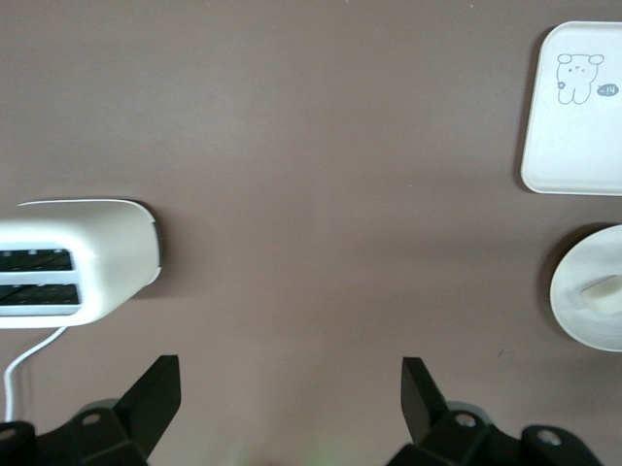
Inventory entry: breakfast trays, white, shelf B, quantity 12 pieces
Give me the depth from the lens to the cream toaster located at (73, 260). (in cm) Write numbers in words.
Forty-two centimetres.
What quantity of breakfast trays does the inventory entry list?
The entry lists 12 pieces.
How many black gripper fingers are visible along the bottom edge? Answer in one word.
Two
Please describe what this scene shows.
A white toaster with a white cord sits at the left of a plain brownish-grey surface. On the right are a white rectangular tray with a cartoon animal drawing and a round white dish with a pale block on it. Black gripper fingers reach in from the bottom edge.
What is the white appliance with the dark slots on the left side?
A toaster
